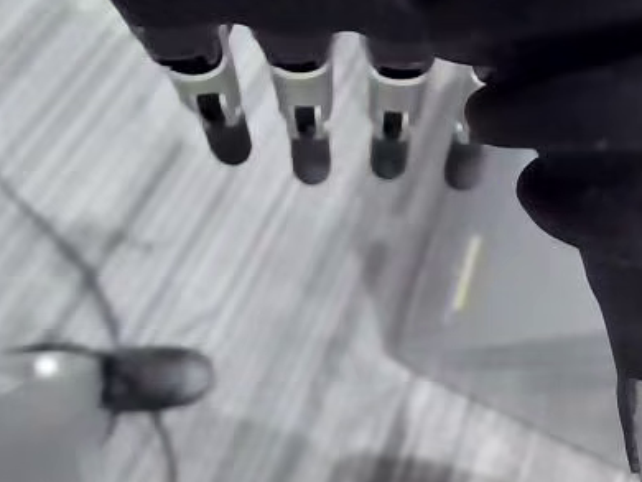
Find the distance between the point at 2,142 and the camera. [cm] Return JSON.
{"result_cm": 59.5}
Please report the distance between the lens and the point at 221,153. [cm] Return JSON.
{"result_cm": 17.7}
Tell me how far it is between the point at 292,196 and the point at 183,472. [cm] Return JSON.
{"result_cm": 36.5}
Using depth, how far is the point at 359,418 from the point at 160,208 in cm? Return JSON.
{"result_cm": 36.7}
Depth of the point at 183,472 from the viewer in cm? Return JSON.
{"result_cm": 55.6}
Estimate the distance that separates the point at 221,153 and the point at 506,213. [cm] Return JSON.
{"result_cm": 42.2}
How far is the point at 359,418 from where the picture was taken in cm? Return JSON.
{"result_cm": 63.7}
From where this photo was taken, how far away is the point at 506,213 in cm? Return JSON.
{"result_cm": 52.9}
